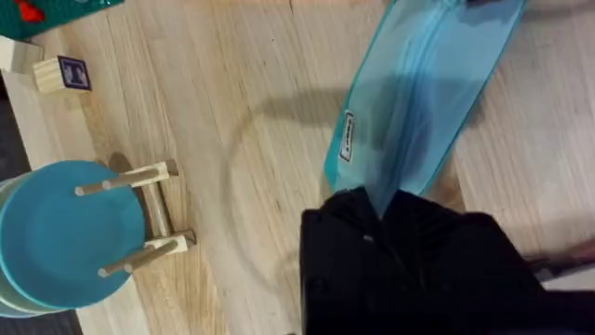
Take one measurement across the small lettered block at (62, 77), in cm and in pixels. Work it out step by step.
True size ≈ 3.2 cm
Edges: (62, 56), (62, 91)
Apparent size = 91 − 56 = 35 px
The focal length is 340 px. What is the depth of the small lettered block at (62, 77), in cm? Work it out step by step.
Depth = focal length × true size / apparent size = 340 × 3.2 / 35 = 31.1 cm
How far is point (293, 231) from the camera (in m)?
0.296
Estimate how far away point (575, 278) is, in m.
0.246
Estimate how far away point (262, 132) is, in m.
0.291
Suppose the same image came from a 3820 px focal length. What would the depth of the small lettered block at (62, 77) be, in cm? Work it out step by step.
Depth = focal length × true size / apparent size = 3820 × 3.2 / 35 = 349.3 cm
